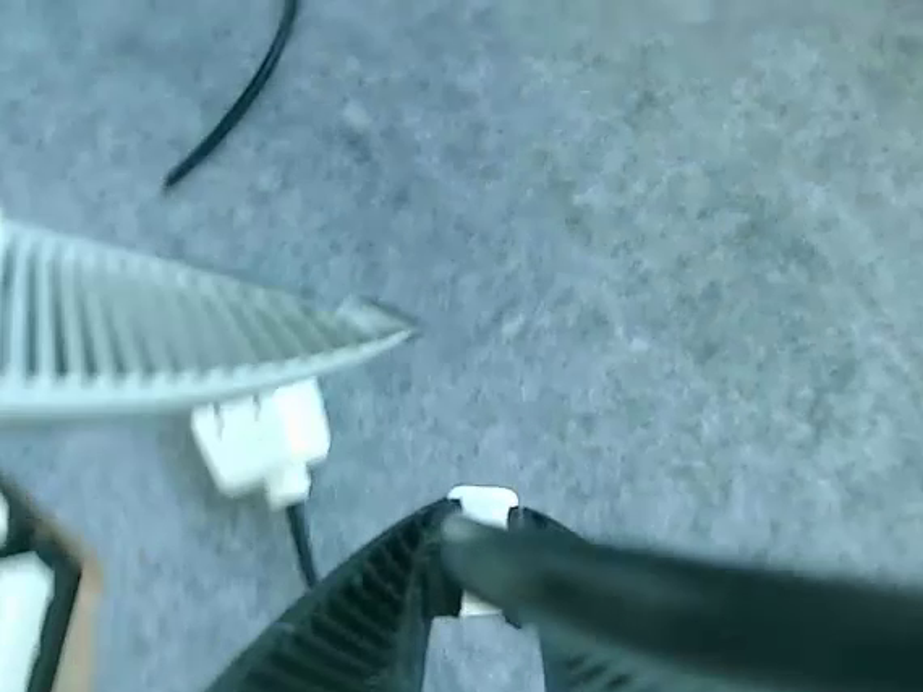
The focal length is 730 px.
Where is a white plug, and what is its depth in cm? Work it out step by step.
Location: (261, 441)
Endpoints: (208, 466), (329, 435)
Size in the image = sqrt((329 - 208)^2 + (466 - 435)^2) = 125 px
Physical size ≈ 3.2 cm
Depth = focal length * physical size / size in the image = 730 * 3.2 / 125 = 18.7 cm
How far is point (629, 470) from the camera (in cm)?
21.1
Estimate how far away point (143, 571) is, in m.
0.208
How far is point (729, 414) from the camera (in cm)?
21.3
